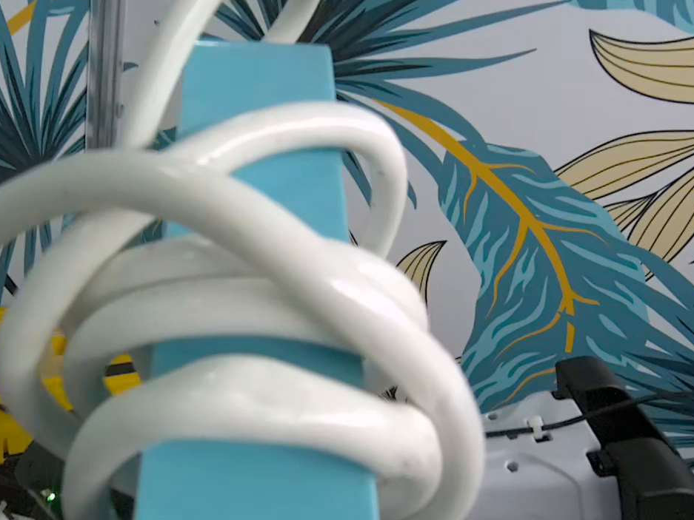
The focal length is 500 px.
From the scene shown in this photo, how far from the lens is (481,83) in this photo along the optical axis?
0.582 metres

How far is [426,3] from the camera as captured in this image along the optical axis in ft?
1.853

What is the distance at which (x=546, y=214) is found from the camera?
61.8 centimetres

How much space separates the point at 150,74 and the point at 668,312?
675mm

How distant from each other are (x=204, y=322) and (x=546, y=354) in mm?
673

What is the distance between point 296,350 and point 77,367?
0.035 metres

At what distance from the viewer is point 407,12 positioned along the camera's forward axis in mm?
571

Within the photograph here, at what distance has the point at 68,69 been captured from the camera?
1.990 feet

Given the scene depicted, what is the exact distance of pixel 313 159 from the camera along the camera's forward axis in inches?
3.59

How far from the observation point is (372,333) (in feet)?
0.226

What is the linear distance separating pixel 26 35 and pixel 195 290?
2.055 feet

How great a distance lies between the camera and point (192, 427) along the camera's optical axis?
0.062 metres

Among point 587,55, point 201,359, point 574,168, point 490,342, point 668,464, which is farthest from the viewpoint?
point 490,342

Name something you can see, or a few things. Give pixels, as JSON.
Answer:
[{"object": "white cord", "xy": [236, 306]}]

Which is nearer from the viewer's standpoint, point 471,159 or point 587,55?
point 587,55

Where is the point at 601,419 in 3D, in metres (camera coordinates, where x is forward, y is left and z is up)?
(0.304, -0.136, -0.084)

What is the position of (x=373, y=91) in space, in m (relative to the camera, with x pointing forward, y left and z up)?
(0.606, -0.024, 0.182)

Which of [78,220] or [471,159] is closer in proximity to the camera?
[78,220]
